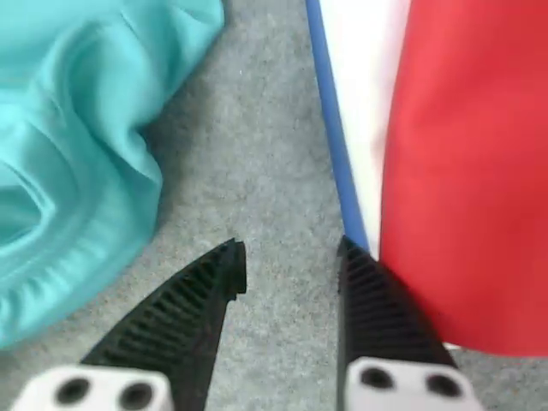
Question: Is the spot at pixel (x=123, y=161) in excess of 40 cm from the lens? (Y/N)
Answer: N.

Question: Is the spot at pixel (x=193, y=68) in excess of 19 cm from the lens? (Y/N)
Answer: N.

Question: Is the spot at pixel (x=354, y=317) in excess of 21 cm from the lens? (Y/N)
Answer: N.

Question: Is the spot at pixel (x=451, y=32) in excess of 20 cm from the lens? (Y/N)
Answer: N.

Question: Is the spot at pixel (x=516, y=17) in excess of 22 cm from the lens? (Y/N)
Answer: N.

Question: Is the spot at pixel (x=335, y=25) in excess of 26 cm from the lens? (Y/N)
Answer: N.

